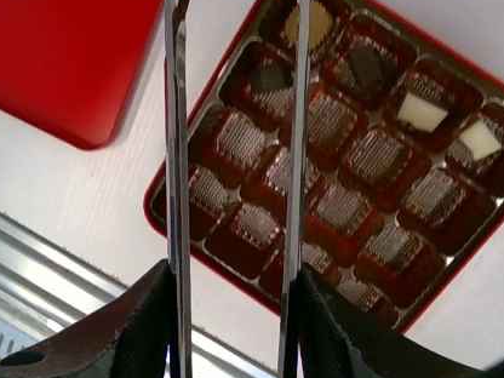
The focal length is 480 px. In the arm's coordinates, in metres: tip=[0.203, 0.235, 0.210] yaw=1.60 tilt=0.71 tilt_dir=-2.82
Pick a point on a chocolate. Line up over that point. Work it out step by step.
Chocolate: at (418, 110)
Going straight down, the gripper lands at: (303, 189)
Error right in the picture ≈ 0.070 m
Error up in the picture ≈ 0.054 m
Picture right, in the arm's axes = (cos(yaw), sin(yaw)) = (cos(1.60), sin(1.60)) = (-0.029, 1.000)
Picture up, in the arm's axes = (-sin(yaw), cos(yaw)) = (-1.000, -0.029)
Move = error right * picture right + error up * picture up = 0.070 * (-0.029, 1.000) + 0.054 * (-1.000, -0.029) = (-0.056, 0.068) m
Target = tip + move = (0.203, 0.235) + (-0.056, 0.068) = (0.147, 0.303) m
Length of the move = sqrt((-0.056)^2 + 0.068^2) = 0.088 m
Already lined up (within 0.02 m)? 0.088 >= 0.02, so no
